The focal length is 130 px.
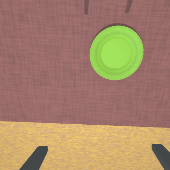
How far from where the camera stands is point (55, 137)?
64.46 inches

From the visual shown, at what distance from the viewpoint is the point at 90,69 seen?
0.377 m

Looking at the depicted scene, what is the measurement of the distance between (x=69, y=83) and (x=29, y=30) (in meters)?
0.169

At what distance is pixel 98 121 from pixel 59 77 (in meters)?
0.195

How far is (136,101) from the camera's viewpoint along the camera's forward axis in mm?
411

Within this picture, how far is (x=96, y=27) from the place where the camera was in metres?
0.334

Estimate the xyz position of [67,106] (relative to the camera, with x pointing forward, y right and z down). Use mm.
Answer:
(427, -55, 67)

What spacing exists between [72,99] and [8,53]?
21.3 cm

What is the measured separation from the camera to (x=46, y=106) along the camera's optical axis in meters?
0.430

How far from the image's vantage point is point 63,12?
12.78 inches

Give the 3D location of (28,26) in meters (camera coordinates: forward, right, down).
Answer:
(0.341, -0.140, -0.145)

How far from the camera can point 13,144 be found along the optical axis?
1.704 m

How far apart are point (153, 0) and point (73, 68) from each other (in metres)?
0.258

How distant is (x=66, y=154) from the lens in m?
1.741

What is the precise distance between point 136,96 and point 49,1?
13.64 inches

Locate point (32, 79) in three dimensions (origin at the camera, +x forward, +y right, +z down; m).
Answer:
(0.396, -0.152, -0.017)

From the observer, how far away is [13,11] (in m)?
0.330
